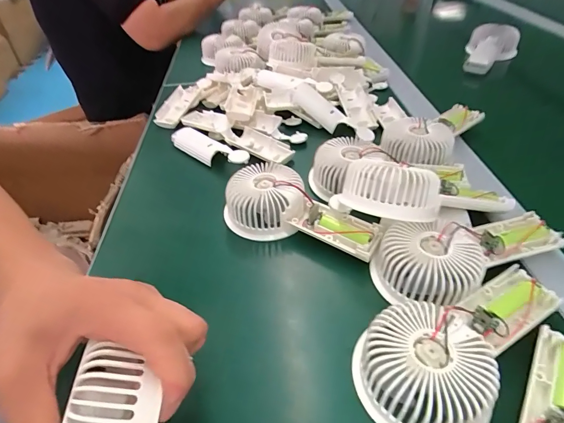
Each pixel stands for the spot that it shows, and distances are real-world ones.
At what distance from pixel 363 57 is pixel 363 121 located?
6.25 inches

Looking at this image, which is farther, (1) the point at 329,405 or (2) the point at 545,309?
(1) the point at 329,405

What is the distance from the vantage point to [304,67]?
0.574 meters

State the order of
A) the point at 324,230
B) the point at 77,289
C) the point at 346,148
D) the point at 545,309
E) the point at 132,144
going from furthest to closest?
the point at 132,144 → the point at 346,148 → the point at 324,230 → the point at 545,309 → the point at 77,289

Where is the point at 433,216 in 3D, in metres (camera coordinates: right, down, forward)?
(0.132, 0.004, 0.306)

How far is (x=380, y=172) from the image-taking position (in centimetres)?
30.0

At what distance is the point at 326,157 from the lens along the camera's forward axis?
39.6cm

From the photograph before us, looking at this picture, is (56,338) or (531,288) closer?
(56,338)

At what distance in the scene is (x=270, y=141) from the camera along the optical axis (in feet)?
1.509

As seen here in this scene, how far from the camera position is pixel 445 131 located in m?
0.406

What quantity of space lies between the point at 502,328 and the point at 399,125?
0.882ft

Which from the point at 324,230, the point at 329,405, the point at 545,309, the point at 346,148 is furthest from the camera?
the point at 329,405

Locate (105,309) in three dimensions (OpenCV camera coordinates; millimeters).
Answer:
(-90, 50, 180)

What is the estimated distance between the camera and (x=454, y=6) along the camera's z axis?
1.689 meters

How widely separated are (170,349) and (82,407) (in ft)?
0.191

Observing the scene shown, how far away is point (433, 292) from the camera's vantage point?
0.900ft

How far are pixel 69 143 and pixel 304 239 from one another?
672mm

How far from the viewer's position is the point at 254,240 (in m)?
0.355

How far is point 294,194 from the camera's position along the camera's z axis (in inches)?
13.77

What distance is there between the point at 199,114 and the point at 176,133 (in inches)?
2.34

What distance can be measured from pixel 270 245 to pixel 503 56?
1.956 feet

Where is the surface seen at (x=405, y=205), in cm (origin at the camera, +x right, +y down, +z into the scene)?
(10.3, -0.5, 29.3)

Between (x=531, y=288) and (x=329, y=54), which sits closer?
(x=531, y=288)
